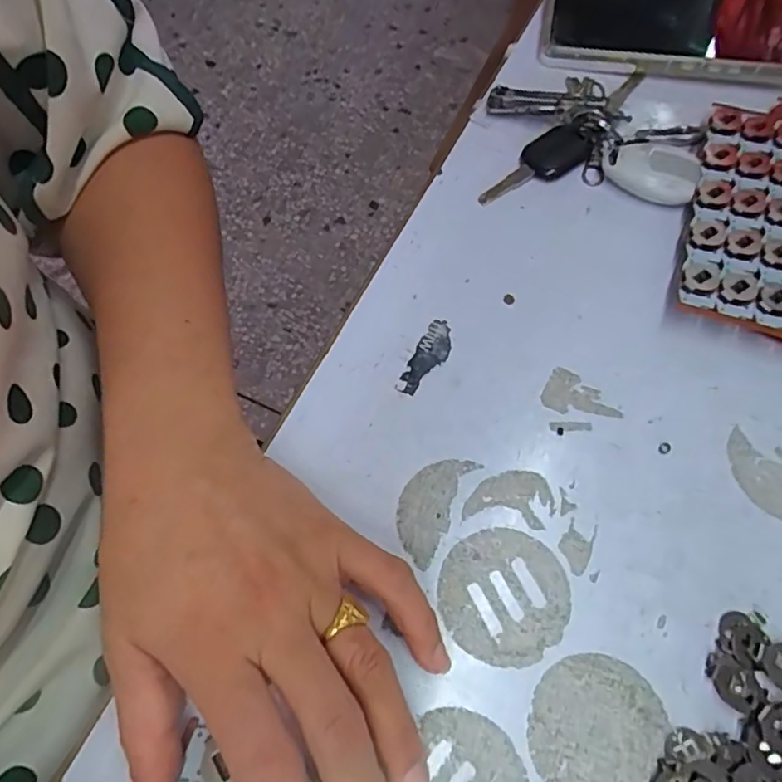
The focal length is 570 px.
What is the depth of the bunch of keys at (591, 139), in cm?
34.7
